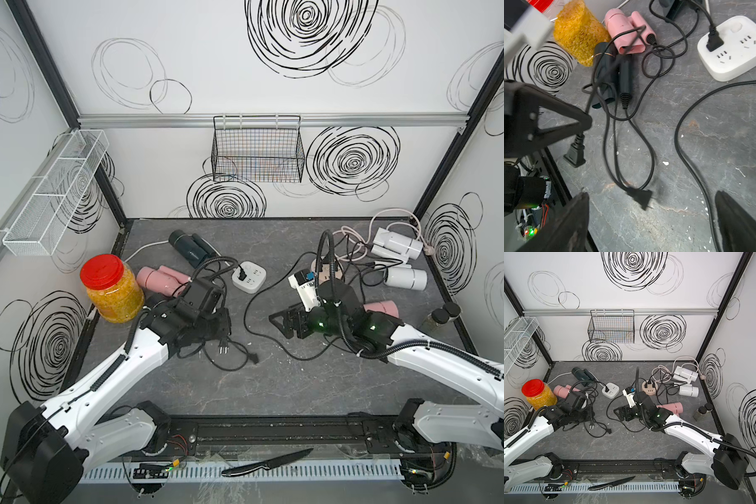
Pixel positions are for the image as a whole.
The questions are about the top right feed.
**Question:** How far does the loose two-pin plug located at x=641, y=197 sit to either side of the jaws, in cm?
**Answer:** left by 2.1

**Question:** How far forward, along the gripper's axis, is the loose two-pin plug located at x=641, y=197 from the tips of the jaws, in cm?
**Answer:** 12.0

